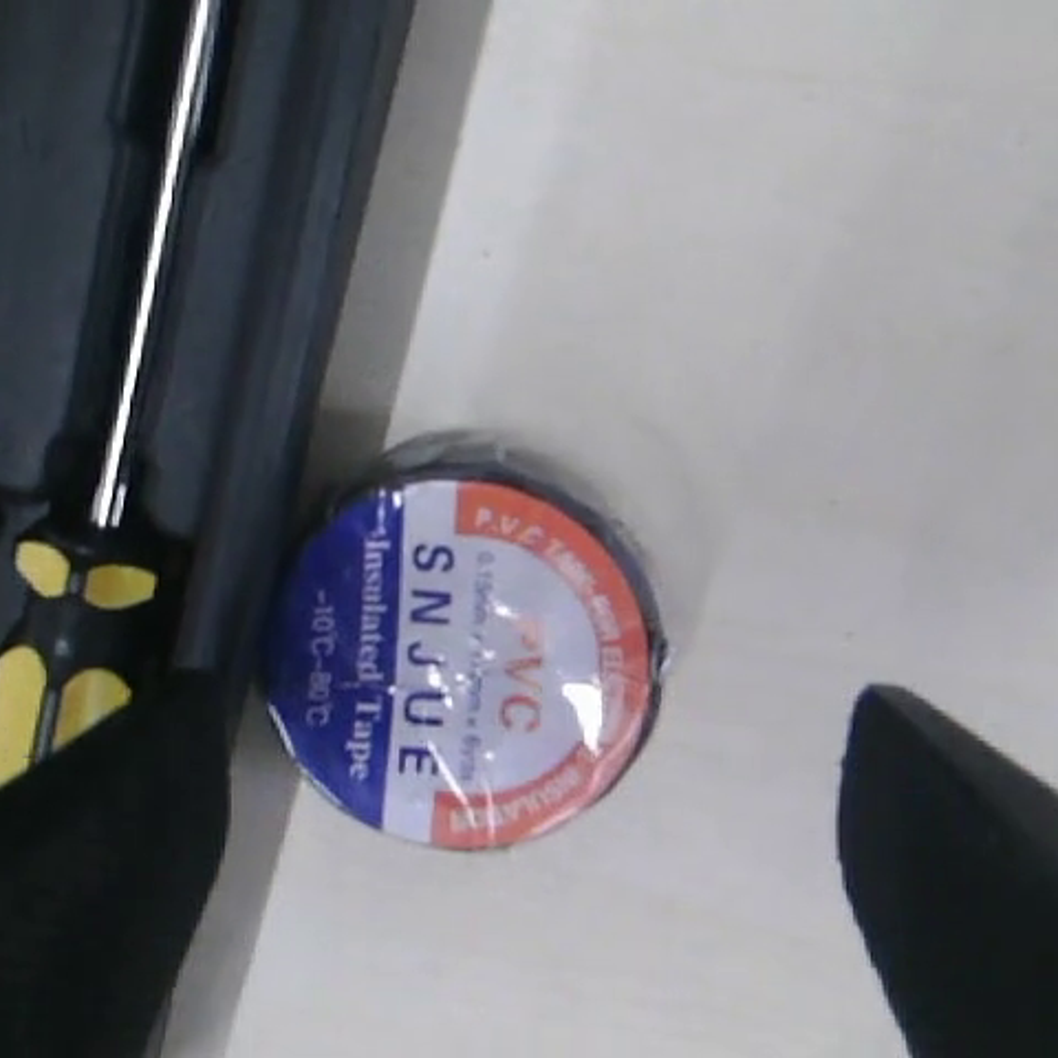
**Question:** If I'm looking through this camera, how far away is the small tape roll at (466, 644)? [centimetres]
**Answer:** Approximately 13.8 centimetres.

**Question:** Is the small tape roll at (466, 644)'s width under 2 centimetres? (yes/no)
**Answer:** No.

